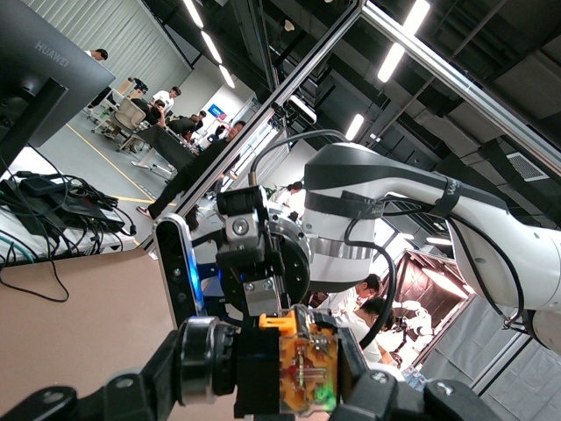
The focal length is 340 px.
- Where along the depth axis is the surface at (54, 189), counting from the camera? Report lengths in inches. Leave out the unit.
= 37.0
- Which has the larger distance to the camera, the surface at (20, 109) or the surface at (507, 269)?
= surface at (20, 109)
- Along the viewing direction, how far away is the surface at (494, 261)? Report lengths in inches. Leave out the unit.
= 16.9
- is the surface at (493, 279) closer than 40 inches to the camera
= yes
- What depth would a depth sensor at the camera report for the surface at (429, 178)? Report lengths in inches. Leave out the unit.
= 16.3
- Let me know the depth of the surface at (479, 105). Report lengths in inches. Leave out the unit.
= 45.4
